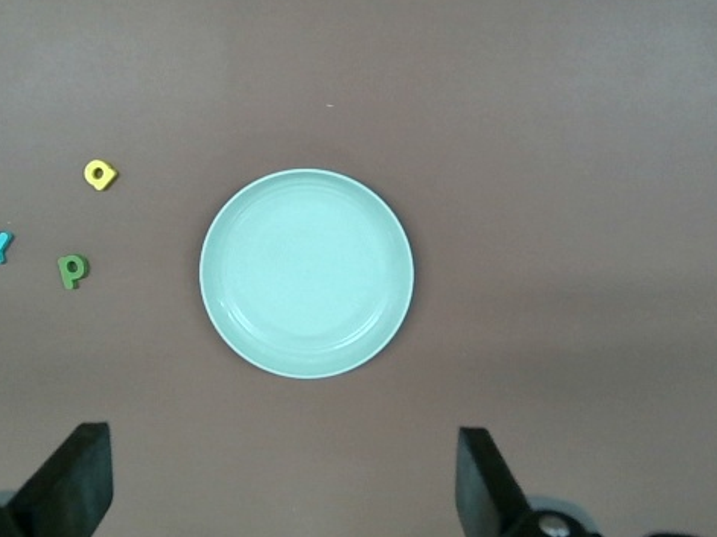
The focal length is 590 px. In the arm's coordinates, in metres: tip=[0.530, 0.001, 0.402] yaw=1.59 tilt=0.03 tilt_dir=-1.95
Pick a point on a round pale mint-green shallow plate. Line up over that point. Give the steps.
Round pale mint-green shallow plate: pixel (305, 265)
Spot straight below the gripper: (325, 245)
Gap right in the picture ~ -0.020 m
Gap up in the picture ~ -0.020 m
Picture right, in the arm's axes = (cos(yaw), sin(yaw)) = (cos(1.59), sin(1.59)) = (-0.019, 1.000)
Picture up, in the arm's axes = (-sin(yaw), cos(yaw)) = (-1.000, -0.019)
Move = gap right * picture right + gap up * picture up = -0.020 * (-0.019, 1.000) + (-0.020) * (-1.000, -0.019) = (0.020, -0.020) m
New position = tip + move = (0.530, 0.001) + (0.020, -0.020) = (0.550, -0.019) m
Distance to move = sqrt(0.020**2 + (-0.020)**2) = 0.028 m
Lined up already (within 0.02 m)? 0.028 >= 0.02, so no
